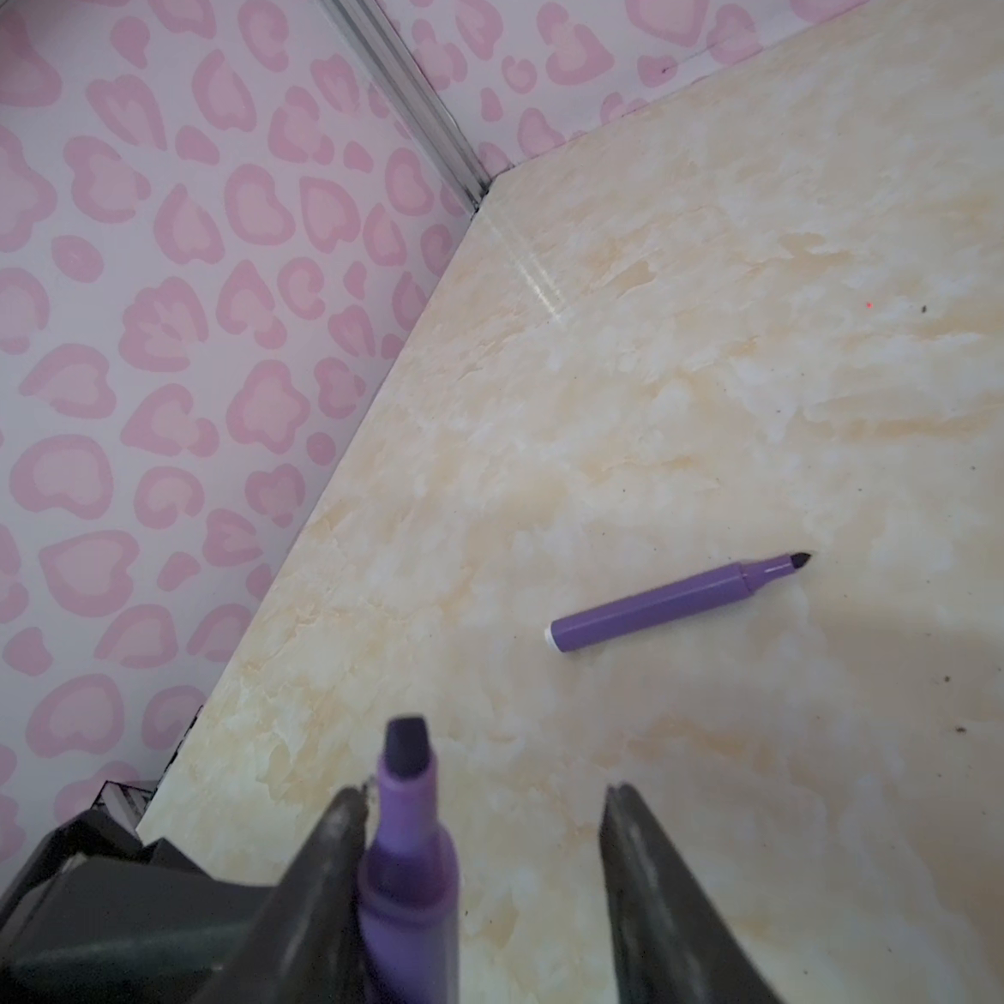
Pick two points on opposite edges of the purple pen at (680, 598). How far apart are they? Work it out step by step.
Physical size ≈ 12.0 cm
Edge pixels: (549, 641), (809, 558)
Size in the image = √((809 − 549)² + (641 − 558)²) = 273 px
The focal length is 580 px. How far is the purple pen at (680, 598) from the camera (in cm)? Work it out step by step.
Distance = focal length × physical size ÷ size in the image = 580 × 12.0 ÷ 273 = 25.5 cm
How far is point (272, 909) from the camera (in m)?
0.07
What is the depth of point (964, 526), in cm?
21.4
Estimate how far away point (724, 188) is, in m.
0.40
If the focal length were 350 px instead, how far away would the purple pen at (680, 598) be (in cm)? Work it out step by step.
Distance = focal length × physical size ÷ size in the image = 350 × 12.0 ÷ 273 = 15.4 cm
